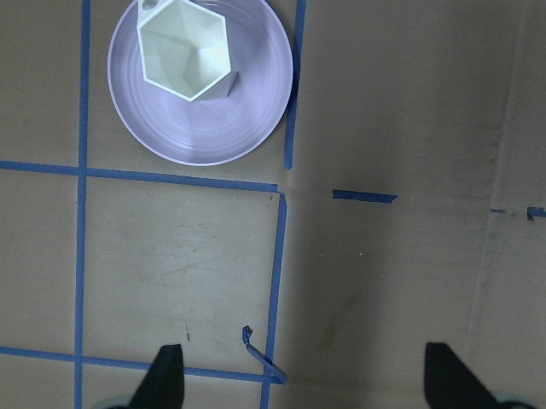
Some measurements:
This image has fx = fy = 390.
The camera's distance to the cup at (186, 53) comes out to 43.0 cm.
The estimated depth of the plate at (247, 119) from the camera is 44.3 cm.
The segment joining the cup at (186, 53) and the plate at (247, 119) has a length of 9.7 cm.
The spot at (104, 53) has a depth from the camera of 44.9 cm.
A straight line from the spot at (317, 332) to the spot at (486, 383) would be 21.9 cm long.
